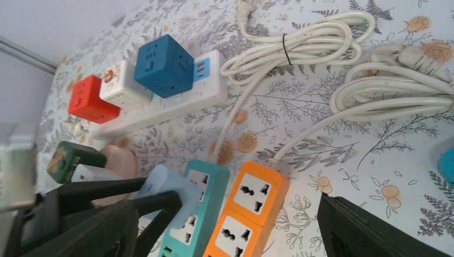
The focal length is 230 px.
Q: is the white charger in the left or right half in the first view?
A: Left
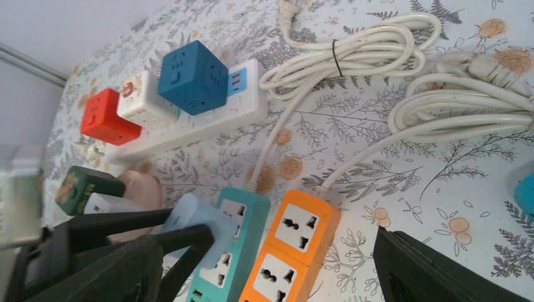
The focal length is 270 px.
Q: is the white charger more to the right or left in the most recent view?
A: Left
